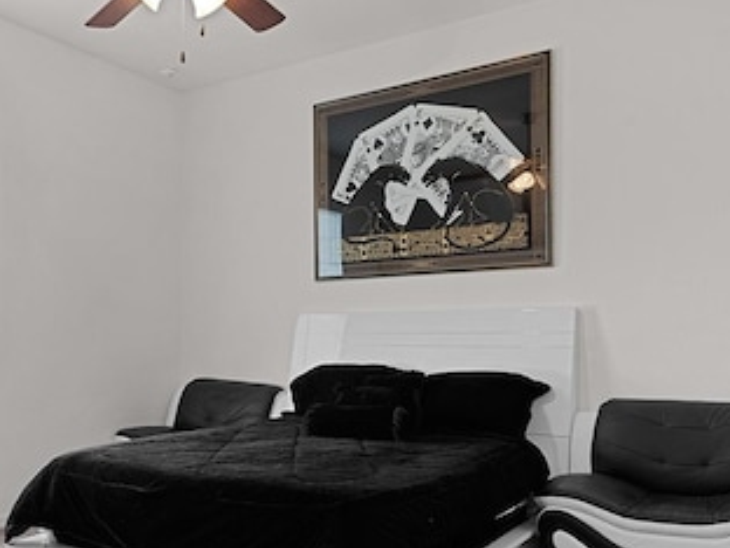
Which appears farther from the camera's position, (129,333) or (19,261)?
(129,333)

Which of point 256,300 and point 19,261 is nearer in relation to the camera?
point 19,261

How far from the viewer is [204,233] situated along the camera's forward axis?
557 centimetres

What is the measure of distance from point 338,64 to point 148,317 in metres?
2.13

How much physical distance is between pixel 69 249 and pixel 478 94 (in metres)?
2.64

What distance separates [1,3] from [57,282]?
1.62 meters

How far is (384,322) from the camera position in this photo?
15.6 feet

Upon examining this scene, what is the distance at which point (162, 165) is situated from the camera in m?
5.52

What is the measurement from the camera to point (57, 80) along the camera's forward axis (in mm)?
4690

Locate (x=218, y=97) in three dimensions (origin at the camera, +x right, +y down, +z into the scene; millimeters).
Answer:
(-1086, -1283, 5615)

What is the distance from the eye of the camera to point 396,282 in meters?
4.86

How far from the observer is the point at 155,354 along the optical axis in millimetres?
5310

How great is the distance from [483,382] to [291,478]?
69.1 inches

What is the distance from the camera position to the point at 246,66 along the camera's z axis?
5338 millimetres

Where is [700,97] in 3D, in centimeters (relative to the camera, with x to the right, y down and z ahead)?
(158, -83, 419)

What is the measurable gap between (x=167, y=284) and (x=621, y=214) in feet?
9.87

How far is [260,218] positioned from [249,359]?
39.0 inches

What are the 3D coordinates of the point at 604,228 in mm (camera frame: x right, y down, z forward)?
(1217, -217, 4338)

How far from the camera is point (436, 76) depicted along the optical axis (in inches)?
190

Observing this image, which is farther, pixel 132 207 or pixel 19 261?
pixel 132 207

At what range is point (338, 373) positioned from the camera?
419cm
